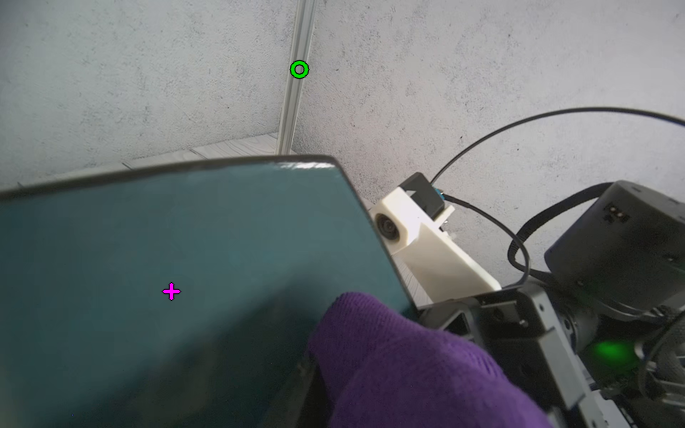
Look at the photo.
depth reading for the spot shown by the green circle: 60.5 centimetres
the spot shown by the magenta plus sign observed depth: 7.1 centimetres
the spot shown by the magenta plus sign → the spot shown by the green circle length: 66.3 centimetres
